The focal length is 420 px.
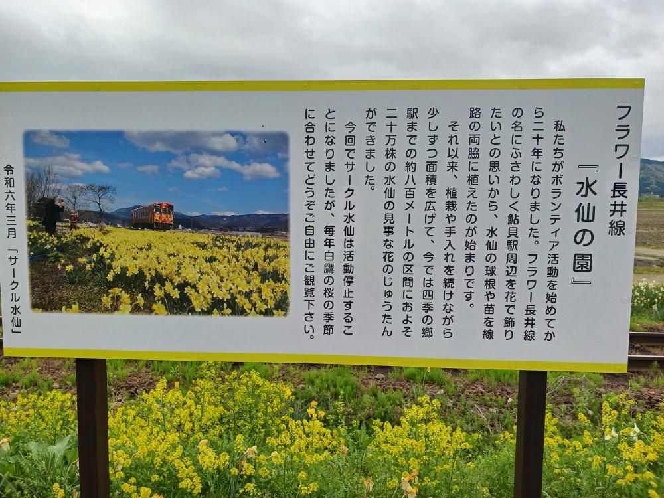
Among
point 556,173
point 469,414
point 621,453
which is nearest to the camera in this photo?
point 556,173

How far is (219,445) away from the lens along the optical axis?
3.39 meters

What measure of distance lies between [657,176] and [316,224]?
84.9ft

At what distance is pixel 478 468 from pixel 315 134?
286 cm

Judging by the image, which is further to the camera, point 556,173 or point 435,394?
point 435,394

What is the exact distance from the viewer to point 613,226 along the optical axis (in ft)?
8.32

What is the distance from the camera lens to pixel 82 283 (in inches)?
111

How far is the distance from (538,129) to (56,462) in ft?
13.4

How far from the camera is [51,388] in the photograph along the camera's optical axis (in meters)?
4.79

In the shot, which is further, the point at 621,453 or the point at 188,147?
the point at 621,453

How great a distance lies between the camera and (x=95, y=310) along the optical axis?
2.79 meters

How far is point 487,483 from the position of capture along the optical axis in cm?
319

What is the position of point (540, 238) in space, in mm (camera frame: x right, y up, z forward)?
(1281, 67, 2559)

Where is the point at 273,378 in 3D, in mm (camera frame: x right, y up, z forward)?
(-683, -1525, 4902)

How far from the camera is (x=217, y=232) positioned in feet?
9.07

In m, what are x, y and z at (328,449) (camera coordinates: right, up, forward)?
(-0.03, -1.76, 3.68)

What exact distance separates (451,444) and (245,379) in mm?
1951

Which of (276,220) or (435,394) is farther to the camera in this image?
(435,394)

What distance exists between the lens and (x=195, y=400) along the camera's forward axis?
4.20m

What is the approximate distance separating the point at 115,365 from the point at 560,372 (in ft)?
17.8

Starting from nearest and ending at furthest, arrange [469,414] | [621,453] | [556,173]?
1. [556,173]
2. [621,453]
3. [469,414]

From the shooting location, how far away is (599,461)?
3020 millimetres

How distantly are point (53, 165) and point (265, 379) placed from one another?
9.99 feet
